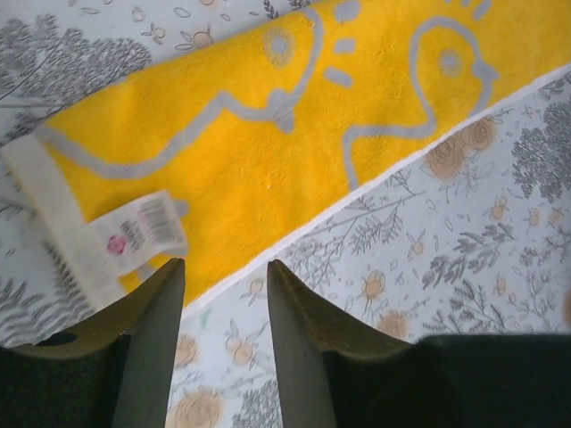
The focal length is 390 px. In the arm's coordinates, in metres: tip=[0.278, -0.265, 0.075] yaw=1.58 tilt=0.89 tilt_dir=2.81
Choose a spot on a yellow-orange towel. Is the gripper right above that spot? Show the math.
Yellow-orange towel: pixel (257, 127)
Spot straight below the gripper: (181, 248)
Gap right in the image: about 0.045 m
Gap up in the image: about 0.068 m
Image right, in the arm's axes = (cos(yaw), sin(yaw)) = (cos(1.58), sin(1.58)) = (-0.009, 1.000)
Image up, in the arm's axes = (-sin(yaw), cos(yaw)) = (-1.000, -0.009)
Move = gap right * image right + gap up * image up = 0.045 * (-0.009, 1.000) + 0.068 * (-1.000, -0.009) = (-0.068, 0.044) m
Goal = tip + move = (0.278, -0.265) + (-0.068, 0.044) = (0.210, -0.221) m
Distance to move = sqrt((-0.068)^2 + 0.044^2) = 0.081 m
Lined up (within 0.02 m)? 0.081 >= 0.02, so no
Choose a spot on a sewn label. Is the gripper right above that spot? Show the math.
Sewn label: pixel (139, 229)
Spot straight below the gripper: (181, 248)
Gap right in the image: about -0.022 m
Gap up in the image: about 0.010 m
Image right, in the arm's axes = (cos(yaw), sin(yaw)) = (cos(1.58), sin(1.58)) = (-0.009, 1.000)
Image up, in the arm's axes = (-sin(yaw), cos(yaw)) = (-1.000, -0.009)
Move = gap right * image right + gap up * image up = -0.022 * (-0.009, 1.000) + 0.010 * (-1.000, -0.009) = (-0.010, -0.022) m
Goal = tip + move = (0.278, -0.265) + (-0.010, -0.022) = (0.268, -0.287) m
Distance to move = sqrt((-0.010)^2 + (-0.022)^2) = 0.024 m
Lined up (within 0.02 m)? 0.024 >= 0.02, so no
